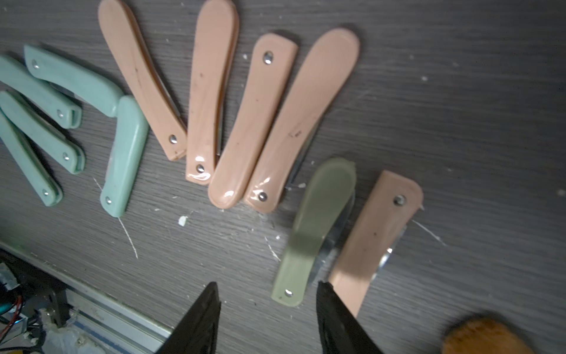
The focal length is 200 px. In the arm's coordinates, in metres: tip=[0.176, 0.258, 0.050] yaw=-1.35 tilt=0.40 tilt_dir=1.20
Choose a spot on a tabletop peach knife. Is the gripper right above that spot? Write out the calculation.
Tabletop peach knife: at (217, 22)
Where the gripper would land: (292, 252)
Offset right in the image ≈ -0.042 m
Offset up in the image ≈ 0.121 m
Image right, in the arm's axes = (cos(yaw), sin(yaw)) = (cos(-1.35), sin(-1.35)) = (0.219, -0.976)
Image up, in the arm's axes = (-sin(yaw), cos(yaw)) = (0.976, 0.219)
Move = offset right × image right + offset up × image up = -0.042 × (0.219, -0.976) + 0.121 × (0.976, 0.219) = (0.109, 0.067) m
Goal = tip + move = (0.176, 0.258) + (0.109, 0.067) = (0.285, 0.325) m
Length of the move = √(0.109² + 0.067²) = 0.128 m
Lined up (within 0.02 m)? 0.128 ≥ 0.02, so no
